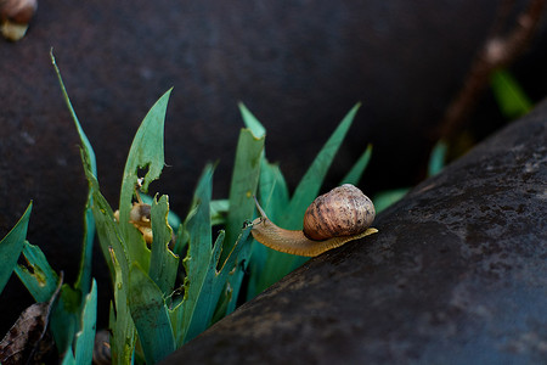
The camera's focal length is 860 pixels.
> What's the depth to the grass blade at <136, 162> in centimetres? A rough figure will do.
38 centimeters
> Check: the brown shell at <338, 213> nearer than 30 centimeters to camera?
no
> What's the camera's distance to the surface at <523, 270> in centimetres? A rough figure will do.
33 centimeters
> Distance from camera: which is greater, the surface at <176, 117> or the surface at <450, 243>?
the surface at <176, 117>
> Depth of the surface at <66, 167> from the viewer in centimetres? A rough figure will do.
44 centimeters
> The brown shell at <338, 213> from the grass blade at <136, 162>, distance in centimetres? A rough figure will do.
9 centimeters
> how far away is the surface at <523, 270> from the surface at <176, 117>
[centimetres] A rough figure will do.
23 centimeters
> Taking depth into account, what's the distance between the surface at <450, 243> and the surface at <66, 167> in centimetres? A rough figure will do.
20 centimeters
